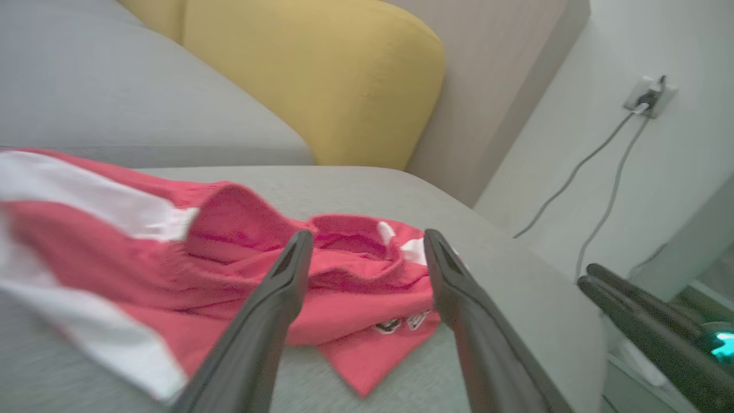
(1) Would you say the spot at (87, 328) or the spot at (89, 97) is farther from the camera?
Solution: spot at (89, 97)
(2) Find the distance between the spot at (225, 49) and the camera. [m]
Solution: 0.962
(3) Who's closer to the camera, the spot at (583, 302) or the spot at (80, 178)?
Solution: spot at (80, 178)
